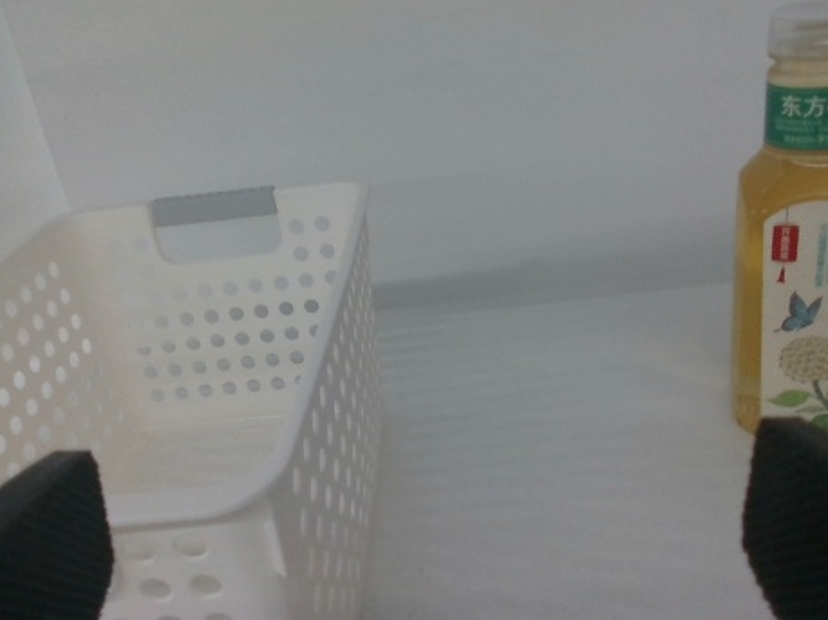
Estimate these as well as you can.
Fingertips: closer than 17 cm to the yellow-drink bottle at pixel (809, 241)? no
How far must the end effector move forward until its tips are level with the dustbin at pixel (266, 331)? Estimated 34.2 cm.
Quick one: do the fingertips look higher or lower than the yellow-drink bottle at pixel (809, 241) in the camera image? In the camera image, the fingertips appear lower than the yellow-drink bottle at pixel (809, 241).
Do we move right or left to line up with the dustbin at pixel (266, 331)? Hmm, left.
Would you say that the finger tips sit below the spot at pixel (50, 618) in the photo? No.
